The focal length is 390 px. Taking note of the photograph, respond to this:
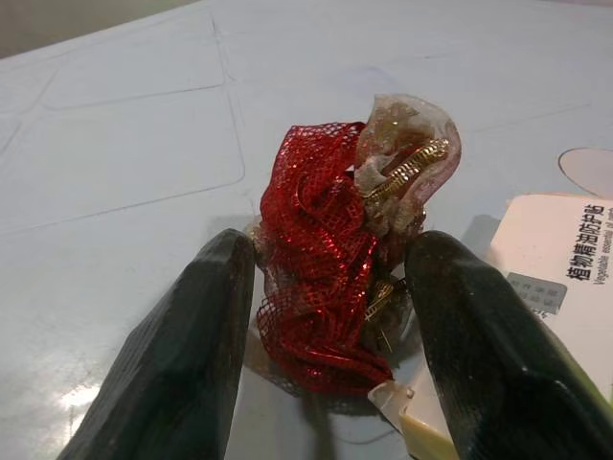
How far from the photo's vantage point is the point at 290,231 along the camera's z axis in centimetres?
9.8

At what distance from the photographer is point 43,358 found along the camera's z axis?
4.25 inches

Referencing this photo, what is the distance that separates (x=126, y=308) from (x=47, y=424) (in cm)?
3.5

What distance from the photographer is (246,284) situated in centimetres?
9.5

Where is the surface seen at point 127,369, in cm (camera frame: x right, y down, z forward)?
(-2.8, 2.3, 6.1)

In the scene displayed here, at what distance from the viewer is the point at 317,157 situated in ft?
0.339

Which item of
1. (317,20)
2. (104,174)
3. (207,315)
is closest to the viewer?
(207,315)

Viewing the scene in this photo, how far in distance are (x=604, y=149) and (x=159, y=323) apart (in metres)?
0.224

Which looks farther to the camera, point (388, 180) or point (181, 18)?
point (181, 18)

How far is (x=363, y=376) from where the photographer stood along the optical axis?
3.84 inches

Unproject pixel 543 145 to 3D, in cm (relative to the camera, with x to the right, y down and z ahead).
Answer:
(12.1, -4.0, 19.6)

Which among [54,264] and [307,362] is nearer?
[307,362]

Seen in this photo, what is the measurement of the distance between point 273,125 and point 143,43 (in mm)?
171

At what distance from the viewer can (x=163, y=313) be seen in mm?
67

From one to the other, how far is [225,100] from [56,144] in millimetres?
91

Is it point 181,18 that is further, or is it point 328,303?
point 181,18

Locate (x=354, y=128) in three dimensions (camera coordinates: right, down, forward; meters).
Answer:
(0.013, -0.026, 0.106)

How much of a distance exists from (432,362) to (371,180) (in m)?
0.045

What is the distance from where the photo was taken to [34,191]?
0.163 metres

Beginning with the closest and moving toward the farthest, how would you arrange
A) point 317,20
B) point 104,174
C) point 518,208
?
point 518,208 → point 104,174 → point 317,20

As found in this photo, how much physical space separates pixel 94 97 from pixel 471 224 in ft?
0.717

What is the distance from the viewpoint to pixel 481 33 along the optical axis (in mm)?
331

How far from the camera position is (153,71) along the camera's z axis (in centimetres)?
26.0
